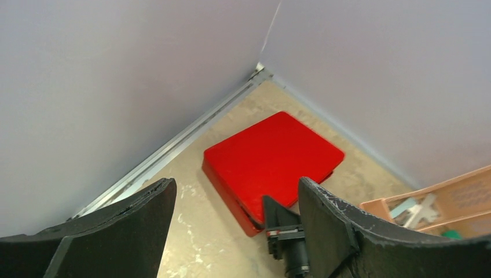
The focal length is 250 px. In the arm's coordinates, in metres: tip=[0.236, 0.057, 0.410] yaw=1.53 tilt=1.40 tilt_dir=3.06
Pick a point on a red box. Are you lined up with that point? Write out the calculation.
Red box: at (256, 163)
Going straight down, the gripper lands at: (196, 261)
Offset right in the picture ≈ 0.100 m
Offset up in the picture ≈ 0.182 m
Picture right, in the arm's axes = (cos(yaw), sin(yaw)) = (cos(1.53), sin(1.53)) = (0.041, 0.999)
Picture up, in the arm's axes = (-sin(yaw), cos(yaw)) = (-0.999, 0.041)
Move = offset right × picture right + offset up × picture up = 0.100 × (0.041, 0.999) + 0.182 × (-0.999, 0.041) = (-0.178, 0.107) m
Target = tip + move = (0.236, 0.057) + (-0.178, 0.107) = (0.058, 0.164) m
Length of the move = √((-0.178)² + 0.107²) = 0.208 m
Lined up (within 0.02 m)? 0.208 ≥ 0.02, so no
